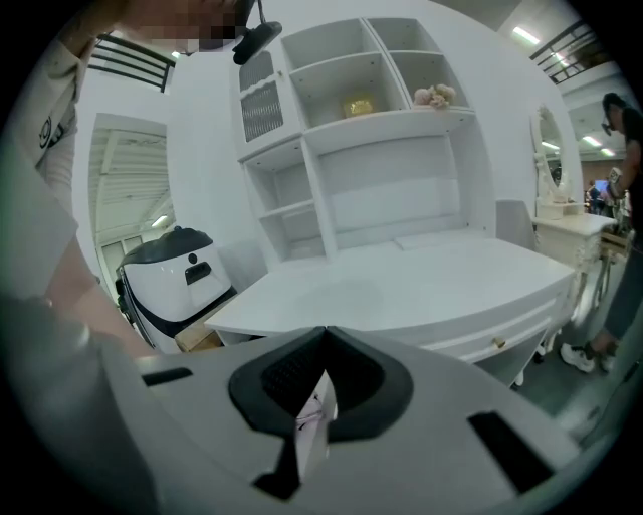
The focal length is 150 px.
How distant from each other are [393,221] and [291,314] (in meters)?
0.638

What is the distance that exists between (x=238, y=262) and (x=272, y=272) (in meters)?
0.521

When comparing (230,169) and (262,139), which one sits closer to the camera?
(262,139)

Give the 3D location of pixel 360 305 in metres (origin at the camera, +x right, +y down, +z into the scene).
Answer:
(0.072, 0.101, 0.293)

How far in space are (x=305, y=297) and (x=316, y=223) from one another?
495mm

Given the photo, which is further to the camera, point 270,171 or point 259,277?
point 259,277

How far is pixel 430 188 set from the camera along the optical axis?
61.5 cm

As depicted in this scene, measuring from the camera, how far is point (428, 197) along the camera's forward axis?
0.630 metres

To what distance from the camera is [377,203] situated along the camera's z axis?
0.695 m

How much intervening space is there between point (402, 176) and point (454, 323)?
0.676m

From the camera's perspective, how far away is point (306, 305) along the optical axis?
335 millimetres

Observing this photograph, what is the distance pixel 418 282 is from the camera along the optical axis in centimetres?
31.6

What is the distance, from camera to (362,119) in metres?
0.403

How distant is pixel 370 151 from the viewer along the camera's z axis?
2.052 ft

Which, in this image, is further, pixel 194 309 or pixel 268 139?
pixel 194 309

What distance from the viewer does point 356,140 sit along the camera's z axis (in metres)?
0.565

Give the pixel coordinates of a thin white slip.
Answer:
[312,416]

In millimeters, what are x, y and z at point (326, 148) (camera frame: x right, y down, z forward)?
(7, -483, 604)
